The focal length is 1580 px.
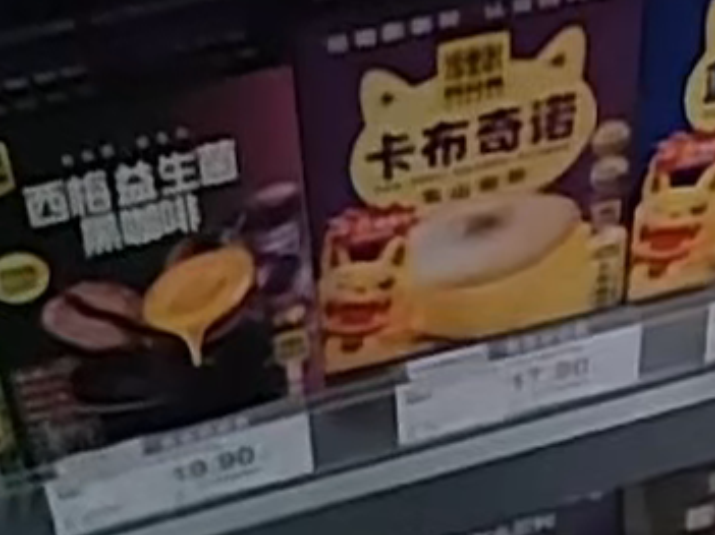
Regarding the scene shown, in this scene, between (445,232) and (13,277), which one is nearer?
(13,277)

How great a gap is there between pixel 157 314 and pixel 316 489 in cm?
9.1

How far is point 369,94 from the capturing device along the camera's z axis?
1.886ft

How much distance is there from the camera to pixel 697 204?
659 millimetres

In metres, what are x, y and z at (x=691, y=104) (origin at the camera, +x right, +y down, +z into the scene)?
(0.130, -0.064, 0.632)

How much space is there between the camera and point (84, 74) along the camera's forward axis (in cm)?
54.7

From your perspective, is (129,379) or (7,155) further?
(129,379)

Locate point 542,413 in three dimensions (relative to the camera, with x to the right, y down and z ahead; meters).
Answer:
(0.073, 0.058, 0.626)

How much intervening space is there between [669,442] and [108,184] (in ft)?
0.821

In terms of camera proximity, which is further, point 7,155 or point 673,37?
point 673,37

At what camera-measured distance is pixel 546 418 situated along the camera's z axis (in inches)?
24.69

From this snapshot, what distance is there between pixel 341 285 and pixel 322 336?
0.087ft

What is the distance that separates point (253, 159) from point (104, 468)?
12.6 cm

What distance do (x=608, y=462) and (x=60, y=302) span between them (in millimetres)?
226

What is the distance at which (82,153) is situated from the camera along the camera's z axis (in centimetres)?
53.9

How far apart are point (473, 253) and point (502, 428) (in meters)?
0.071

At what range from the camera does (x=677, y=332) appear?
25.00 inches

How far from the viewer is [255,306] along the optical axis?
60.1 cm

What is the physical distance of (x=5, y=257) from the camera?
554 mm

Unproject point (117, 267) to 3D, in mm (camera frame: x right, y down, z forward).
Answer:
(-87, 0, 569)

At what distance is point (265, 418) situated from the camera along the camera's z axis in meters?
0.587
